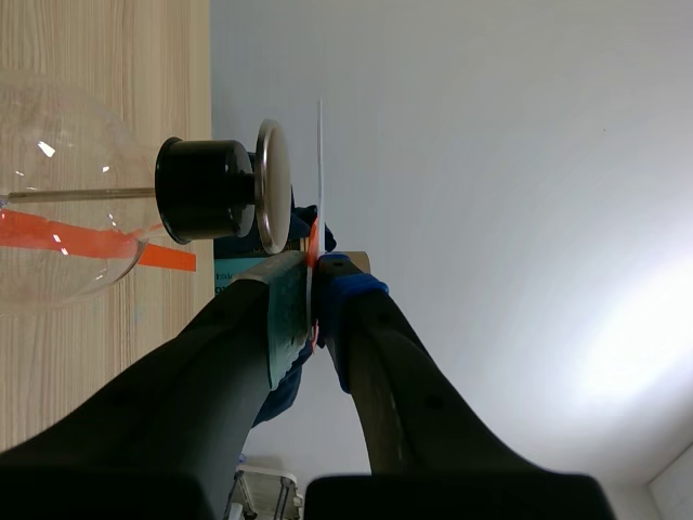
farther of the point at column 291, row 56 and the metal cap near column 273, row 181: The point at column 291, row 56.
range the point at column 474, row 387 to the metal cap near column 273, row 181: 1.635 m.
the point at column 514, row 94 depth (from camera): 0.935 m.
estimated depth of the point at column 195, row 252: 0.477 m.
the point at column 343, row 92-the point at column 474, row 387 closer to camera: The point at column 343, row 92.
